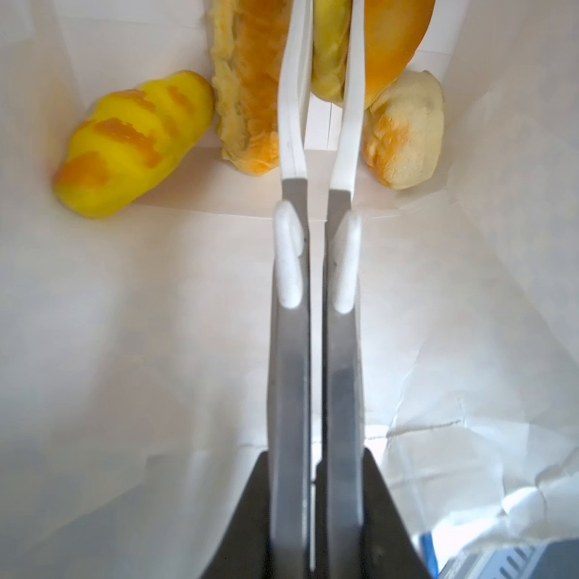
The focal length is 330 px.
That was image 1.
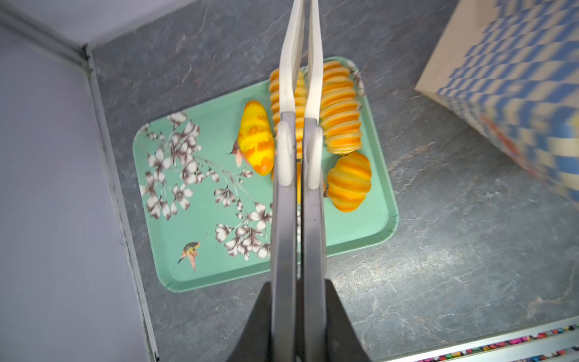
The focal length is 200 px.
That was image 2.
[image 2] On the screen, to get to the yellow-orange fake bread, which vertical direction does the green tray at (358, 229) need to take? up
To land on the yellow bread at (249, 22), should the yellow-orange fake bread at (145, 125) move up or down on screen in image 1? up
